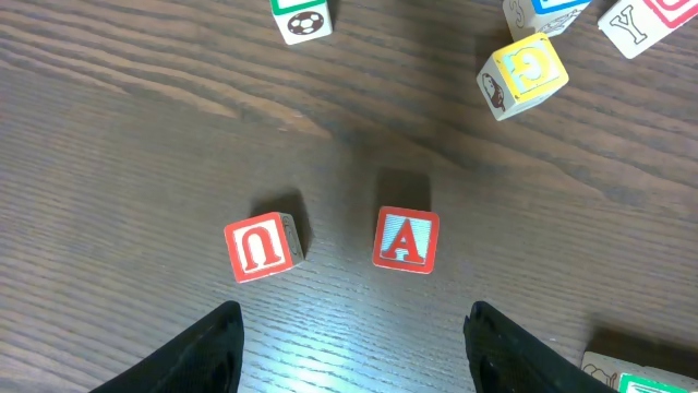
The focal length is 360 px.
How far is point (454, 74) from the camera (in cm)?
21.2
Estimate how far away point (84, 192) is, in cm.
22.1
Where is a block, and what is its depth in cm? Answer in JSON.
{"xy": [521, 75], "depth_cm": 17.9}
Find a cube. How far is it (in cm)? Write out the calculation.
Pixel: (265, 250)
Edges: (256, 216), (271, 274)
Span in the image = √((271 − 256)² + (274 − 216)²) = 60 px
Real span ≈ 3.0 cm
Depth = focal length × real span / span in the image = 360 × 3.0 / 60 = 18.0 cm
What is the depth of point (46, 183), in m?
0.223
